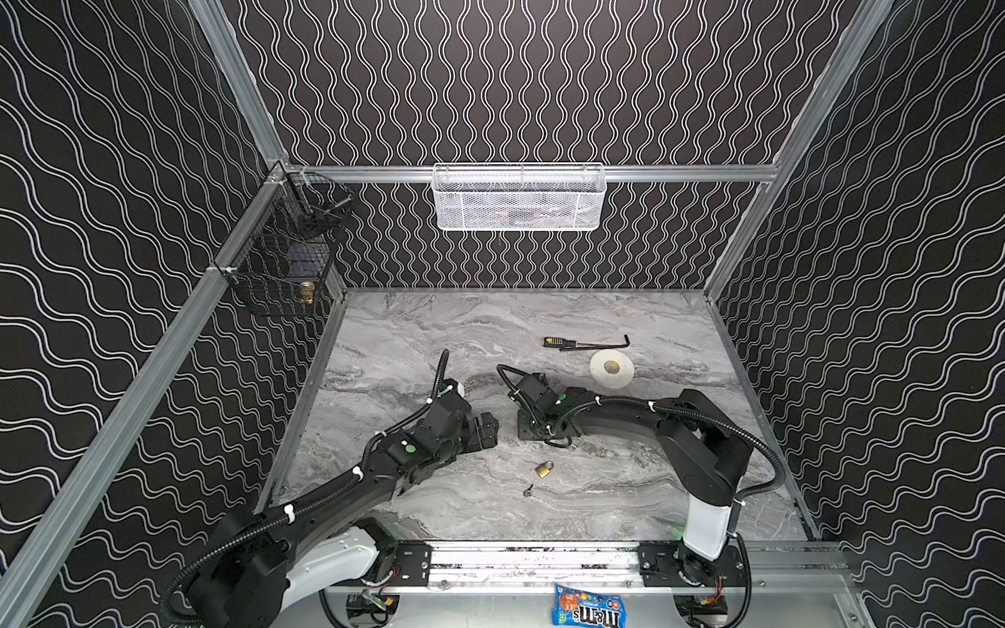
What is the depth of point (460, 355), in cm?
107.2
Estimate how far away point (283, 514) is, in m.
0.444
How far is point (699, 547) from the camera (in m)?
0.635
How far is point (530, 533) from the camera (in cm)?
79.8
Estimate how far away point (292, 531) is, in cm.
44.0
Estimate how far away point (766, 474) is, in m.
0.867
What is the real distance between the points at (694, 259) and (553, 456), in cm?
73.4
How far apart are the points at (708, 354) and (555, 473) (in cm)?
55.4
